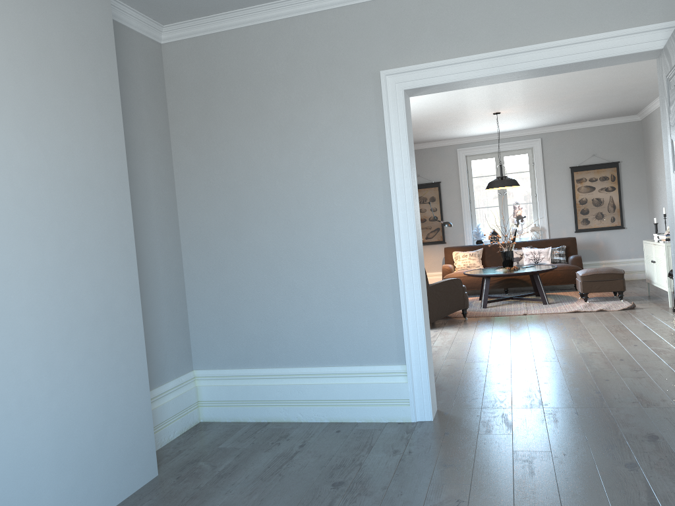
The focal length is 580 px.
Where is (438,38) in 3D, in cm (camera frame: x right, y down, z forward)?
(61, -128, 354)

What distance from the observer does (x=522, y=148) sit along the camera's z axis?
10291 mm

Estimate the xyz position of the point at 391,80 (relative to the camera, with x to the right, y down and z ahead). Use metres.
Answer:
(0.34, -1.05, 3.62)

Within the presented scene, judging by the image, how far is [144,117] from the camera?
3.81 metres

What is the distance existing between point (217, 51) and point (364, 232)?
1594 mm

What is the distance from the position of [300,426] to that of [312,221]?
4.37 feet

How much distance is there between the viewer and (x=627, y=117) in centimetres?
974

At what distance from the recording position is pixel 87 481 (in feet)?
8.76

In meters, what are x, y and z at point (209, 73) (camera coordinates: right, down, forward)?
(-0.87, -1.20, 3.98)

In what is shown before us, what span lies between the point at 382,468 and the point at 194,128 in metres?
2.53

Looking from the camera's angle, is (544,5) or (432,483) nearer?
(432,483)

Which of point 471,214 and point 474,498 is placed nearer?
point 474,498

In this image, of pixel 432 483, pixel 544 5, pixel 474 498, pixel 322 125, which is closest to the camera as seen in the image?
pixel 474 498

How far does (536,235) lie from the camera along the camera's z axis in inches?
399

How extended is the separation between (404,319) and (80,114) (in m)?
2.15

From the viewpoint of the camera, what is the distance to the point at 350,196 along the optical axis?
3.75m

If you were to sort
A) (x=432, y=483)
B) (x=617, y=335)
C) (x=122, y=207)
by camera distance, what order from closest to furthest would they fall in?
1. (x=432, y=483)
2. (x=122, y=207)
3. (x=617, y=335)

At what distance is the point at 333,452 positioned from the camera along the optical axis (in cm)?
327

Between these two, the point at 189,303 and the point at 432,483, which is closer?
the point at 432,483

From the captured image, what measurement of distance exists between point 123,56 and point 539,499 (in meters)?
3.37

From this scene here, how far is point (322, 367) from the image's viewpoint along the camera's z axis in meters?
3.85

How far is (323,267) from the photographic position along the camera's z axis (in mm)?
3823

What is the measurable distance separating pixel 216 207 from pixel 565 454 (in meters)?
2.61
